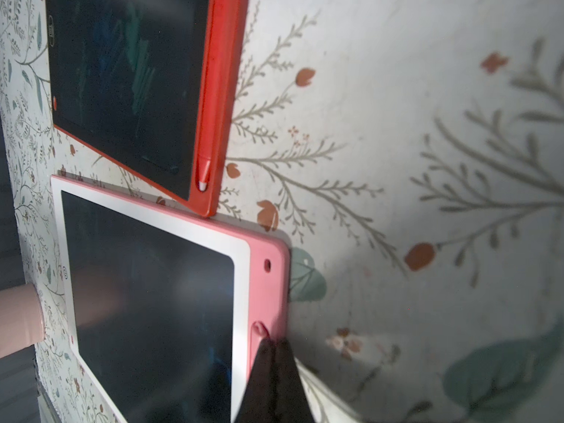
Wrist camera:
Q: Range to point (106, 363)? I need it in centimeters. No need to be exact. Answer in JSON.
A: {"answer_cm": 21}
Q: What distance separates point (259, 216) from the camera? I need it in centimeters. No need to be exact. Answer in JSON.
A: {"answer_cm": 10}
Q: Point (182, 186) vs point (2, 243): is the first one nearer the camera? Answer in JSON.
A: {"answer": true}
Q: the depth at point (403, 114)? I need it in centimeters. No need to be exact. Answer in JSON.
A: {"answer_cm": 7}
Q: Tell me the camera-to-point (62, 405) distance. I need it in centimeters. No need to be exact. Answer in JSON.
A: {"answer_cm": 37}
